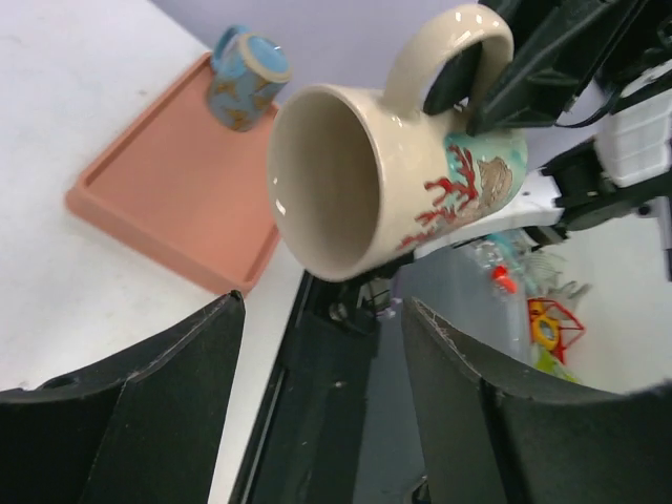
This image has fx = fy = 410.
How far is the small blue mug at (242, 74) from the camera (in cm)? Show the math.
Actual size ≈ 13.0 cm
Endpoints: (213, 114), (268, 40)
Size in the image = √((268 − 213)² + (114 − 40)²) = 92 px
Distance = focal length × actual size ÷ size in the image = 410 × 13.0 ÷ 92 = 57.9 cm
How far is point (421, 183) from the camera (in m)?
0.178
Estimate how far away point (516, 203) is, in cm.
50.9
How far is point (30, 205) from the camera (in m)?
0.416
